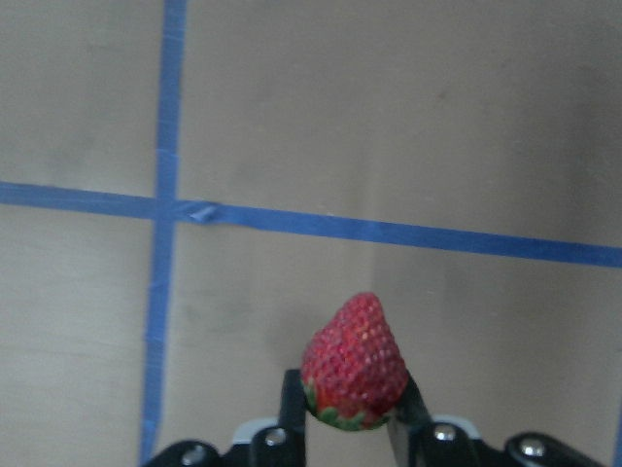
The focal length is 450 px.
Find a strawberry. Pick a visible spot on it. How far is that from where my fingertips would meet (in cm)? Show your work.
Where the fingertips would meet: pixel (346, 397), depth ~ 16.0 cm
Strawberry: pixel (353, 372), depth ~ 13.1 cm
Forward = object depth - fingertip depth = 13.1 - 16.0 = -2.9 cm
Right of the fingertips ~ 0.0 cm
Down from the fingertips ~ -1.8 cm
Total distance = sqrt(forward**2 + right**2 + down**2) = sqrt((-2.9)**2 + 0.0**2 + (-1.8)**2) = 3.4 cm
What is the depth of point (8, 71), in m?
0.199
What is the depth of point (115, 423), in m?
0.217
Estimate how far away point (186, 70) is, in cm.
20.2
